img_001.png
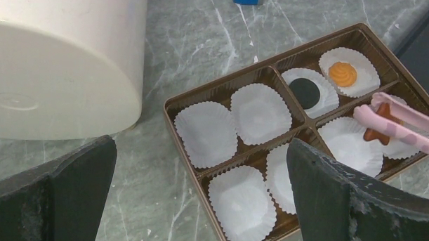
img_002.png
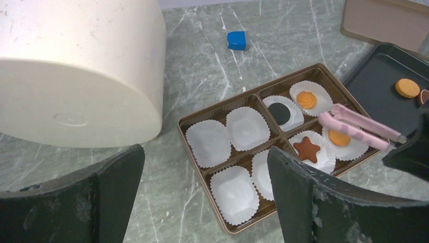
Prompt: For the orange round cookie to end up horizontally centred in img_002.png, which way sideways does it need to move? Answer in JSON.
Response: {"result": "left"}

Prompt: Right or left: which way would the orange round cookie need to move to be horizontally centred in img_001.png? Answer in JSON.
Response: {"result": "left"}

